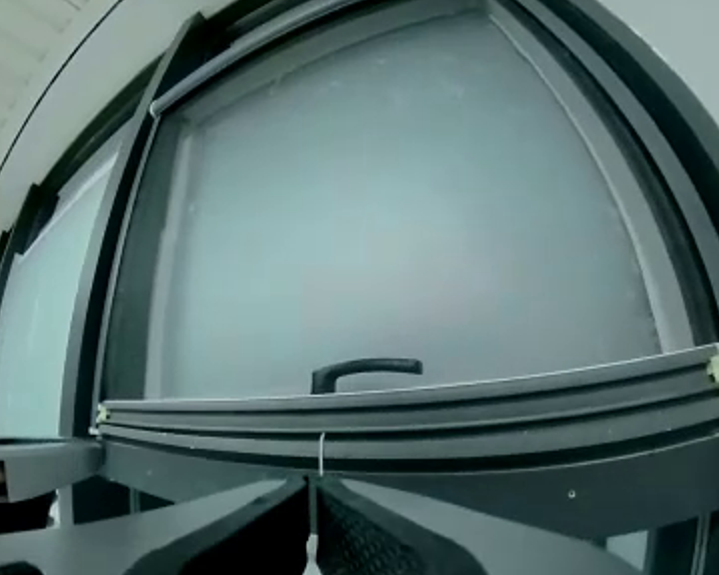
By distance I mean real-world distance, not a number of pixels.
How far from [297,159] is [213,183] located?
0.209 metres

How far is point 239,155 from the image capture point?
58.4cm

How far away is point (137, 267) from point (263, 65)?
1.725 feet

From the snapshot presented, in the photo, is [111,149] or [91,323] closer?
[91,323]

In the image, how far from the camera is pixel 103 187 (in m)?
0.826

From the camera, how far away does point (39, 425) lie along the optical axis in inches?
22.23

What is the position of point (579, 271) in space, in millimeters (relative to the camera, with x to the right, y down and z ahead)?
(245, -23, 311)

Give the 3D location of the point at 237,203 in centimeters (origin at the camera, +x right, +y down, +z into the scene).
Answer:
(-22.3, -16.2, 53.2)

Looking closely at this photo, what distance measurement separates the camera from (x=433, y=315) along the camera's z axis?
347 millimetres

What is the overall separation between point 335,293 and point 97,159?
153.5cm

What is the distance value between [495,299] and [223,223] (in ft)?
1.530

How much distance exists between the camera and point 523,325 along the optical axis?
312 mm

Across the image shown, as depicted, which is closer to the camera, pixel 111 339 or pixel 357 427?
pixel 357 427

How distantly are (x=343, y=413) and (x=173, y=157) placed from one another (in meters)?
0.730

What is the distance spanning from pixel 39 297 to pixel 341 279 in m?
1.333

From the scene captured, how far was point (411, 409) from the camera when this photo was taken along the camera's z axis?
0.246 meters

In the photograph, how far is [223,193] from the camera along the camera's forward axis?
558mm

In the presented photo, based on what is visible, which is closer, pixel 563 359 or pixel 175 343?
pixel 563 359

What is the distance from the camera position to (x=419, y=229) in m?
0.391

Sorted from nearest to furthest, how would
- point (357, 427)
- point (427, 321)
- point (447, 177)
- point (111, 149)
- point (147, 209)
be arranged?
point (357, 427)
point (427, 321)
point (447, 177)
point (147, 209)
point (111, 149)

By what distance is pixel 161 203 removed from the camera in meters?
0.582

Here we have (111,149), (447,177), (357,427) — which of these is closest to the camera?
(357,427)

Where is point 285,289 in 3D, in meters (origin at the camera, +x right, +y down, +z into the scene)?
(-0.106, 0.002, 0.426)
